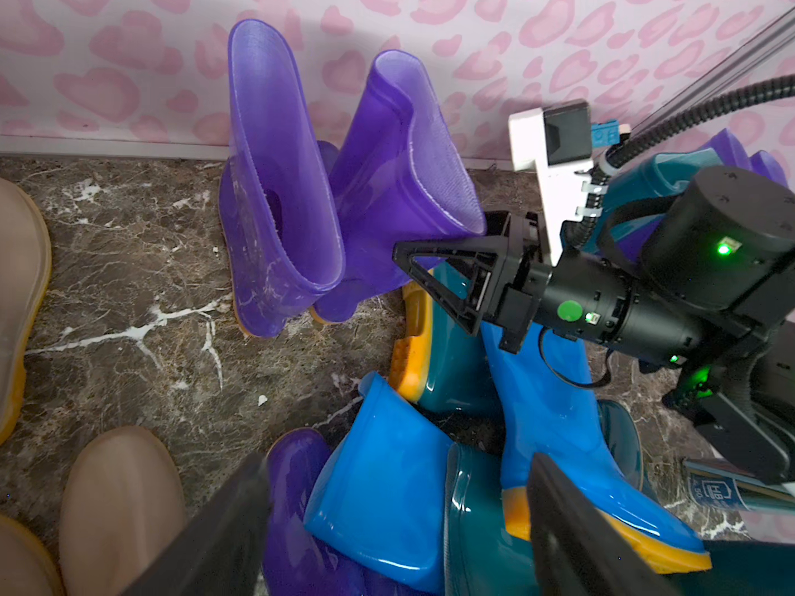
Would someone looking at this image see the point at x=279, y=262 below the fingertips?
no
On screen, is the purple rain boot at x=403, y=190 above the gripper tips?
yes
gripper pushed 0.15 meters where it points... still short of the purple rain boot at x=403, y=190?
yes
